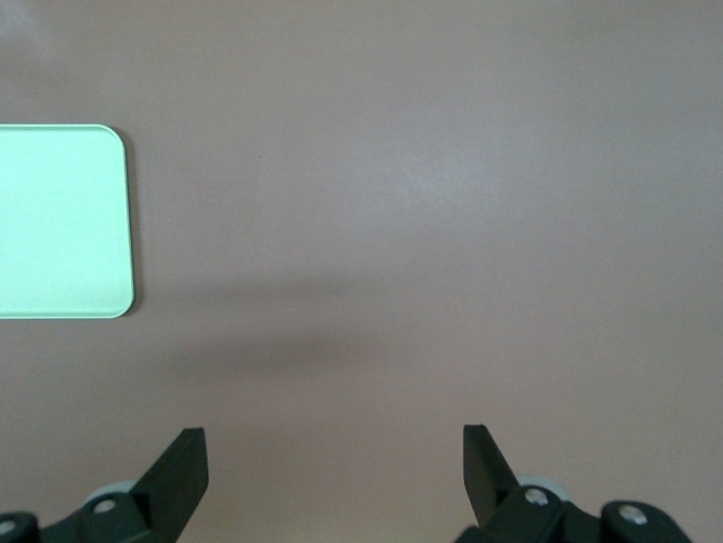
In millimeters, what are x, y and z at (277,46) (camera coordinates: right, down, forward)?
(-116, -302, 580)

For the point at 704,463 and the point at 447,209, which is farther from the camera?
the point at 704,463

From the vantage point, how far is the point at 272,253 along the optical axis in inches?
24.15

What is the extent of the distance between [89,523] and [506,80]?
2.077 ft

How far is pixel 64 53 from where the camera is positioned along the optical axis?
58.1 cm

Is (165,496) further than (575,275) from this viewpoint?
No

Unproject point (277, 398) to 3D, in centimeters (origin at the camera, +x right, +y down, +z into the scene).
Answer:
(-12.7, 18.3, 63.8)

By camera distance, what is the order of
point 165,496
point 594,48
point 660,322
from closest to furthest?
1. point 165,496
2. point 594,48
3. point 660,322

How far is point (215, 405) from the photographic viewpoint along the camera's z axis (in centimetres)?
64.0

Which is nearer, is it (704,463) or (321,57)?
(321,57)

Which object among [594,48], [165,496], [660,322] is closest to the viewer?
[165,496]

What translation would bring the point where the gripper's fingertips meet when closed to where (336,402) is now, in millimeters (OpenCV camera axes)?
(-30, 128, 475)

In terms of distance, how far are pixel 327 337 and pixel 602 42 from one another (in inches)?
21.60

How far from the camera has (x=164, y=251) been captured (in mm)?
613

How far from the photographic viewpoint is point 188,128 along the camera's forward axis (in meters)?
0.593

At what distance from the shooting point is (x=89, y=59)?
582mm

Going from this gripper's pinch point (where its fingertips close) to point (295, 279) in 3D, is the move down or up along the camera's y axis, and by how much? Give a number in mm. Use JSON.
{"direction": "up", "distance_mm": 50}

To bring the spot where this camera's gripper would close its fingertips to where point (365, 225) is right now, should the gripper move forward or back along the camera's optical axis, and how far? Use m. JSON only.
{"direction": "forward", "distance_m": 0.445}

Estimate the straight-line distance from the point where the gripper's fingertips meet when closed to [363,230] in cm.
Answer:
46.1

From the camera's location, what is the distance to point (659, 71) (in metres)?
0.583

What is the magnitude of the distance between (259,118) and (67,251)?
329 millimetres

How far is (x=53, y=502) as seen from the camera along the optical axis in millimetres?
658

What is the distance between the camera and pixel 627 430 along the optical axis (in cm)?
64.3

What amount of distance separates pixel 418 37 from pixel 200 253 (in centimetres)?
41.8

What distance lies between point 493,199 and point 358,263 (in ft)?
0.675

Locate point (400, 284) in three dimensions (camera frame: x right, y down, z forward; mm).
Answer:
(51, 16, 618)

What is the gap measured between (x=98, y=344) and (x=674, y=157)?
85.5cm
